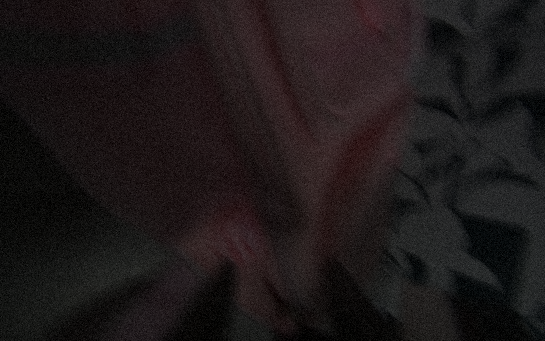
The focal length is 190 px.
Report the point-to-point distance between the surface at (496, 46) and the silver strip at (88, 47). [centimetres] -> Approximately 87.8 cm.
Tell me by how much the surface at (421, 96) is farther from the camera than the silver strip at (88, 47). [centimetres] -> I'd say 58.7 cm.
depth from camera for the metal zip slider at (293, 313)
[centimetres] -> Close to 14.7 cm.
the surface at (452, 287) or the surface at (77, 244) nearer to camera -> It looks like the surface at (77, 244) is nearer.
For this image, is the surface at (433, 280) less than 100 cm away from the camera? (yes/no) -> yes
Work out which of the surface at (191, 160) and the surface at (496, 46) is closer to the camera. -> That's the surface at (191, 160).
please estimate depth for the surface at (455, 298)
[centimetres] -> About 8.1 cm.
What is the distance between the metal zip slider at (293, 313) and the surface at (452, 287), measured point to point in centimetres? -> Estimated: 70.3 cm.
